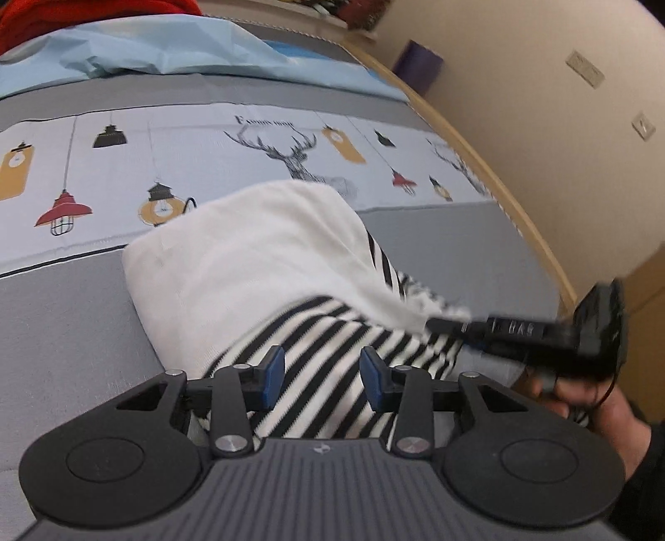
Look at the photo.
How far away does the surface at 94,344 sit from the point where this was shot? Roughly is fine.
About 0.22 m
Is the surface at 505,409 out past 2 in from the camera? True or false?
True
